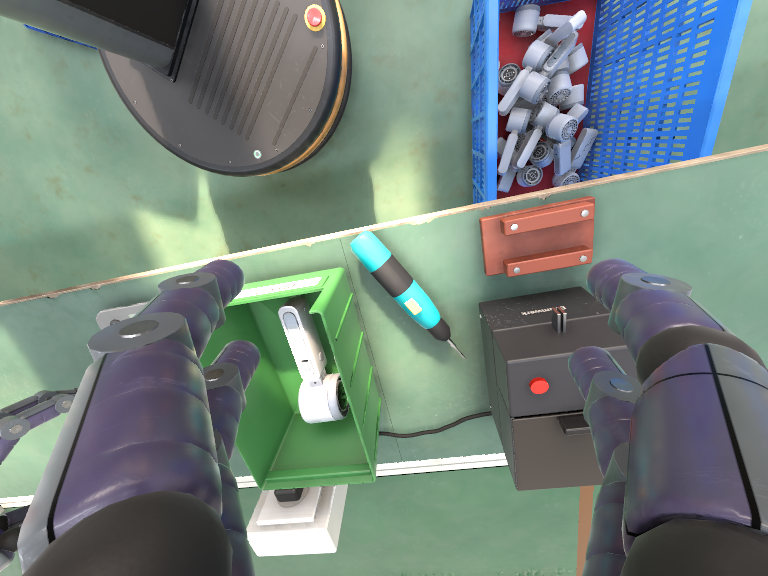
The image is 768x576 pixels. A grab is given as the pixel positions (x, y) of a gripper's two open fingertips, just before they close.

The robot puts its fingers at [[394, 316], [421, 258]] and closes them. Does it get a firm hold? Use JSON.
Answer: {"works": false, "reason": "blocked"}

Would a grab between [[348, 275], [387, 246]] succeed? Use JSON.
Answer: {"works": false, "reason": "off_balance"}

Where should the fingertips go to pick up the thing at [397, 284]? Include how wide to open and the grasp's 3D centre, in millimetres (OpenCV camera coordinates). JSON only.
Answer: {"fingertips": [[388, 298], [422, 273]], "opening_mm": 54, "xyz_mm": [27, -2, 390]}

